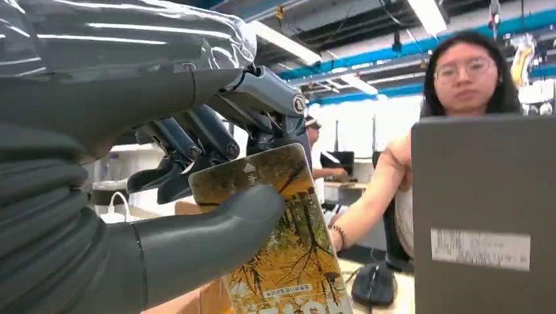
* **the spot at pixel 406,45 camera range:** 316 centimeters.
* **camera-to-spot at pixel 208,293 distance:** 25 centimeters.
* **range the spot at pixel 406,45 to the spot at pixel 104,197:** 338 centimeters.
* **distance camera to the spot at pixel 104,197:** 70 centimeters.
